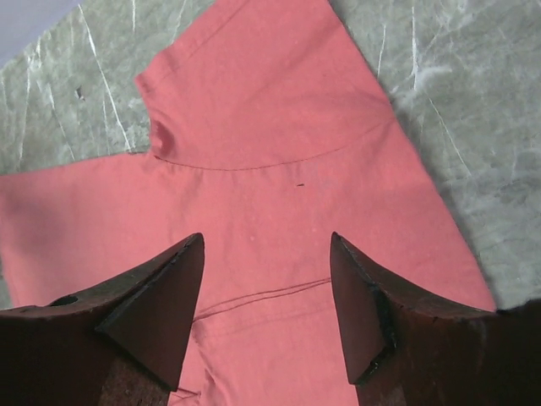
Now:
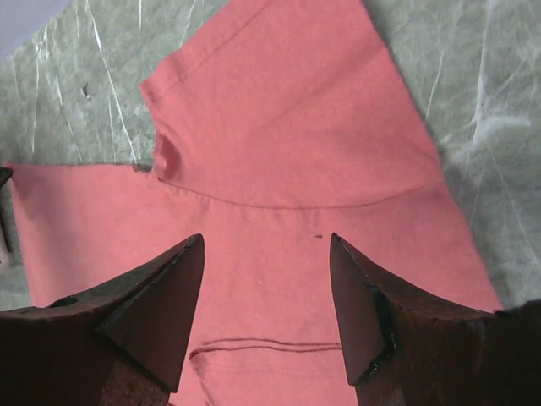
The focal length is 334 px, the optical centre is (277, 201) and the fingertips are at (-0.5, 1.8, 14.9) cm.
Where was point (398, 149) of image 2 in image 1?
[358, 100]
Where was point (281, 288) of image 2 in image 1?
[272, 239]
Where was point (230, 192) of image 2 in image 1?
[221, 161]
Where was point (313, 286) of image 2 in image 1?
[299, 229]
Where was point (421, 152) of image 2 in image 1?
[376, 100]
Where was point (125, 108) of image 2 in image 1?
[119, 103]
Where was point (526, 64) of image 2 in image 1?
[443, 28]
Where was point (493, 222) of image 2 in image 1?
[435, 149]
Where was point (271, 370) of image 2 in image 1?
[266, 320]
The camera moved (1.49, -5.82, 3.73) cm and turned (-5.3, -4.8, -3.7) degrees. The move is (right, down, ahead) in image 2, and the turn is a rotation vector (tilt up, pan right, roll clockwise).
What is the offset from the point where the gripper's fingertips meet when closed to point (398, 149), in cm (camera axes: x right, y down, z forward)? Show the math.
Same point in image 1: (358, 100)
Lens distortion: small
With the camera's turn undone = (358, 100) rotated by (5.3, 4.8, 3.7) degrees = (399, 69)
Disparity in y = 69 - 149 = -80 px
Pixels from centre = 69 - 201 = -132 px
Depth = (focal length * move down - pixels from centre * move ahead) / disparity = (334 * (-5.82) - (-132) * 3.73) / (-80) = (-1943.88 - (-492.36)) / (-80) = -1451.52 / (-80) = 18.1 cm
Right of the camera = (x - centre x) * depth / focal length = (398 - 277) * 18.1 / 334 = 6.6 cm
Down from the camera = (y - centre y) * depth / focal length = (149 - 201) * 18.1 / 334 = -2.8 cm
Offset = (right, down, depth) - fingertips = (6.6, -2.8, 18.1) - (-0.5, 1.8, 14.9) = (7.1, -4.6, 3.2) cm
Between the fingers? no
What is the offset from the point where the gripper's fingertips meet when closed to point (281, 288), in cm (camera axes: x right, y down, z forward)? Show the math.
Same point in image 1: (272, 239)
Lens distortion: small
With the camera's turn undone = (272, 239) rotated by (5.3, 4.8, 3.7) degrees = (299, 208)
Disparity in y = 208 - 288 = -80 px
Pixels from centre = 208 - 201 = 7 px
Depth = (focal length * move down - pixels from centre * move ahead) / disparity = (334 * (-5.82) - 7 * 3.73) / (-80) = (-1943.88 - 26.11) / (-80) = -1969.99 / (-80) = 24.6 cm
Right of the camera = (x - centre x) * depth / focal length = (281 - 277) * 24.6 / 334 = 0.3 cm
Down from the camera = (y - centre y) * depth / focal length = (288 - 201) * 24.6 / 334 = 6.4 cm
Offset = (right, down, depth) - fingertips = (0.3, 6.4, 24.6) - (-0.5, 1.8, 14.9) = (0.8, 4.6, 9.7) cm
Between the fingers? no
